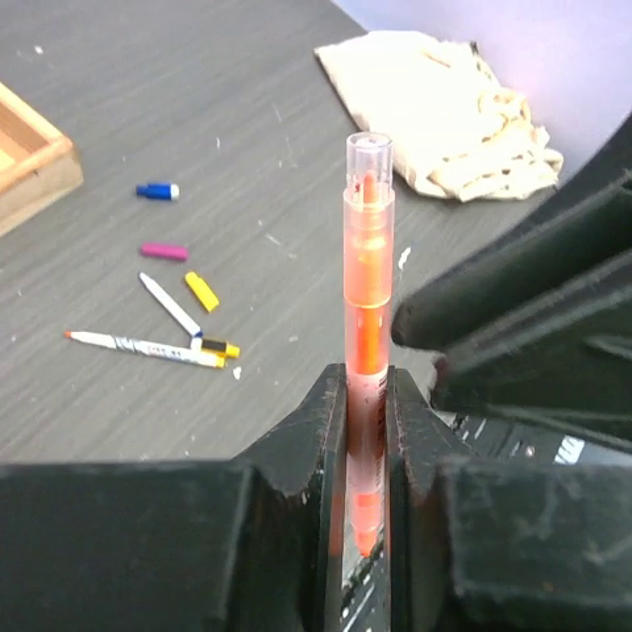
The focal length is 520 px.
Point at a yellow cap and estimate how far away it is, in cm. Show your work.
Position in the image: (198, 283)
Endpoints: (188, 272), (214, 307)
Size in the image = √((214 - 188)² + (307 - 272)²) = 44 px
Actual size ≈ 4.2 cm
Distance = focal length · actual size / size in the image = 520 · 4.2 / 44 = 49.6 cm
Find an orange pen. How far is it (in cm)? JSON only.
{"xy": [370, 196], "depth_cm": 9.2}
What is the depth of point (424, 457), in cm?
8.3
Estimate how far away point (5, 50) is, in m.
0.539
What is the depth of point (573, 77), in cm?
69.7
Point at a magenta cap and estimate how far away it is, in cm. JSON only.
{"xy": [165, 250], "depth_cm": 49.3}
